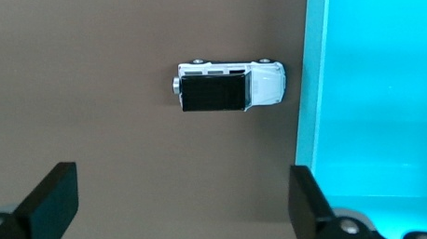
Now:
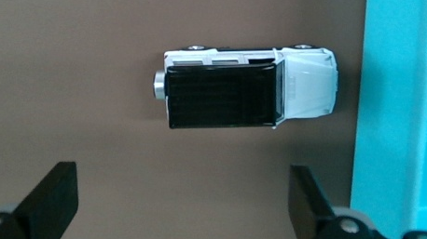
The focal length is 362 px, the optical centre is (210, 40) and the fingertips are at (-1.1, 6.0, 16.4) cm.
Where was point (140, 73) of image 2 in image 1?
[162, 77]
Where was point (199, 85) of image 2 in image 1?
[200, 86]
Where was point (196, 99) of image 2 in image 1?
[198, 95]
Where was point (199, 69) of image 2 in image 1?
[200, 77]
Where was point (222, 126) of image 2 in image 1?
[213, 110]
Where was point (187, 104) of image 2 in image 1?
[193, 97]
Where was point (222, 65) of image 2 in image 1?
[213, 75]
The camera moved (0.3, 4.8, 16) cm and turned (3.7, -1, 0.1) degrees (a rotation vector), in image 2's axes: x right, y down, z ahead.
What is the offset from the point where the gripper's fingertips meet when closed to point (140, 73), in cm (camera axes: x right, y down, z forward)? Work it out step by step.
Match in image 1: (162, 77)
Lens distortion: small
Corrected for the turn = (162, 77) rotated by (-3.7, 1, -0.1) degrees = (168, 101)
Parallax in x = 168 - 140 = 28 px
Pixels from centre = 168 - 210 = -42 px
Depth = (focal length · move right - pixels from centre · move ahead) / parallax = (362 · 0.3 - (-42) · 16) / 28 = (108.6 - (-672)) / 28 = 780.6 / 28 = 27.9 cm
Right of the camera = (x - centre x) · depth / focal length = (140 - 210) · 27.9 / 362 = -5.4 cm
Down from the camera = (y - centre y) · depth / focal length = (73 - 40) · 27.9 / 362 = 2.5 cm
From the fingertips = (right, down, depth) - fingertips = (-5.4, 2.5, 27.9) - (-1.1, 6.0, 16.4) = (-4.3, -3.5, 11.5) cm
Would the fingertips close on that exact spot? no
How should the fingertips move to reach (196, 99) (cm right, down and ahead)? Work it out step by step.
Match in image 1: (198, 95)
Lens distortion: small
Corrected for the turn = (198, 95) rotated by (-3.7, 1, -0.1) degrees = (204, 119)
Parallax in y = 119 - 99 = 20 px
Pixels from centre = 119 - 40 = 79 px
Depth = (focal length · move down - pixels from centre · move ahead) / parallax = (362 · 4.8 - 79 · 16) / 20 = (1737.6 - 1264) / 20 = 473.6 / 20 = 23.7 cm
Right of the camera = (x - centre x) · depth / focal length = (196 - 210) · 23.7 / 362 = -0.9 cm
Down from the camera = (y - centre y) · depth / focal length = (99 - 40) · 23.7 / 362 = 3.9 cm
From the fingertips = (right, down, depth) - fingertips = (-0.9, 3.9, 23.7) - (-1.1, 6.0, 16.4) = (0.2, -2.1, 7.3) cm
Would the fingertips close on that exact spot? no
